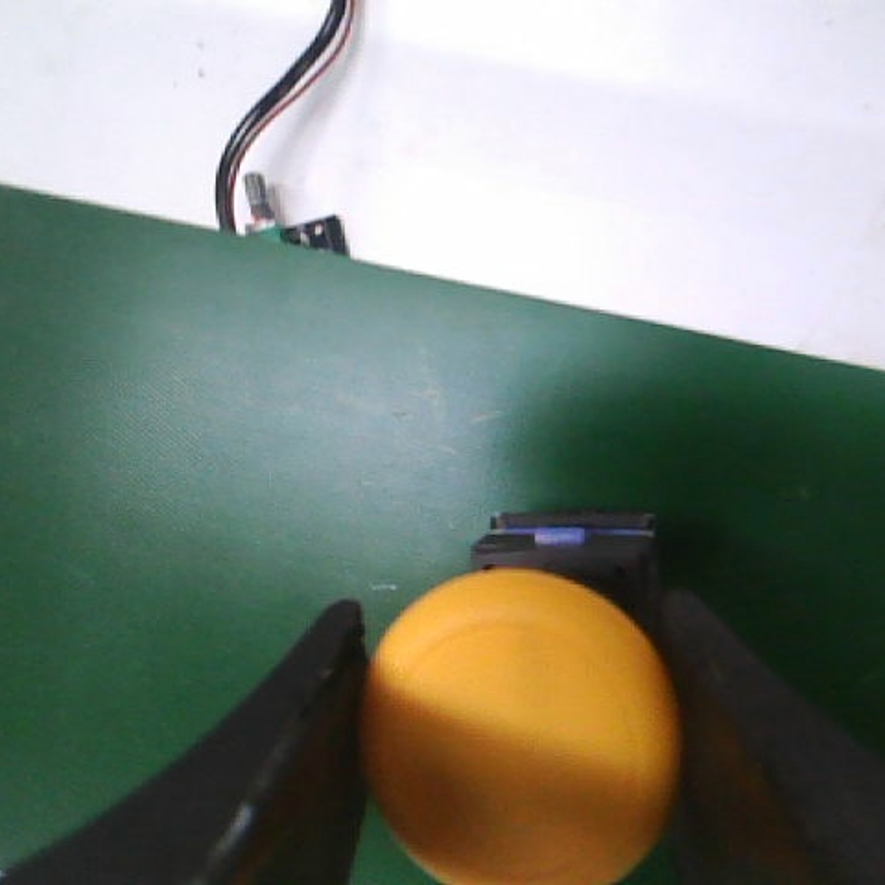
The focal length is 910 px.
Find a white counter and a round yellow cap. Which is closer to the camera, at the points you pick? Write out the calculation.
White counter: at (751, 148), depth ≈ 26.1 cm
Round yellow cap: at (520, 729), depth ≈ 9.7 cm
Depths: 9.7 < 26.1
Closer to the camera: round yellow cap
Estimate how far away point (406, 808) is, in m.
0.098
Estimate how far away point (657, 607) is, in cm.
11.2
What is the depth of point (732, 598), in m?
0.190
